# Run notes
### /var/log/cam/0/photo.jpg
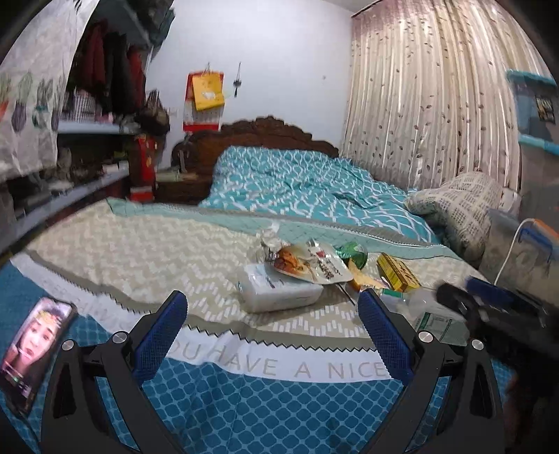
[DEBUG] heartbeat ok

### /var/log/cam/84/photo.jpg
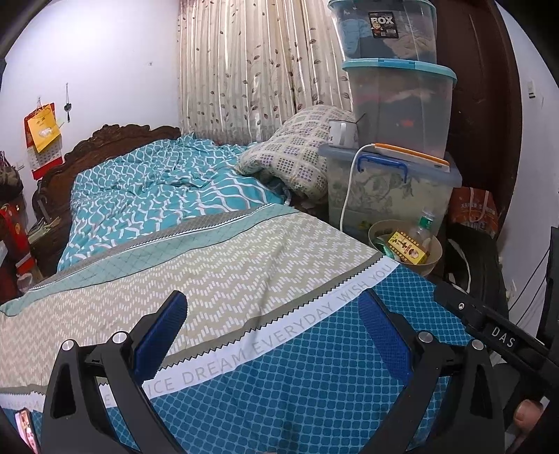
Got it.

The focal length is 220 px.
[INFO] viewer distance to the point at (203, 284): 39.4 centimeters
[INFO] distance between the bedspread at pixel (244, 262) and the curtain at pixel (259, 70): 153.4 centimeters
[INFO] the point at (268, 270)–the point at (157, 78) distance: 248.6 centimeters
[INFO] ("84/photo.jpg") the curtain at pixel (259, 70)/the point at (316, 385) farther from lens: the curtain at pixel (259, 70)
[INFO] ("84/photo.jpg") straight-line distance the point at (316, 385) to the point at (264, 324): 12.5 centimeters
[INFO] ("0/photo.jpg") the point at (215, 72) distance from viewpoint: 166.4 centimeters
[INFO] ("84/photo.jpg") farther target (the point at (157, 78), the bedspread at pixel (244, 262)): the point at (157, 78)
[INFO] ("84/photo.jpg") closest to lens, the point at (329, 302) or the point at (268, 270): the point at (329, 302)
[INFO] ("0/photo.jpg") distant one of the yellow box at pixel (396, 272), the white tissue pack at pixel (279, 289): the yellow box
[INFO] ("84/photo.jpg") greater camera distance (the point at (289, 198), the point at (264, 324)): the point at (289, 198)
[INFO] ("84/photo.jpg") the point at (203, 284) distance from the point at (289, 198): 53.6 centimeters
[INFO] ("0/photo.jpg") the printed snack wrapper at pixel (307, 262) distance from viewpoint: 28.7 centimeters
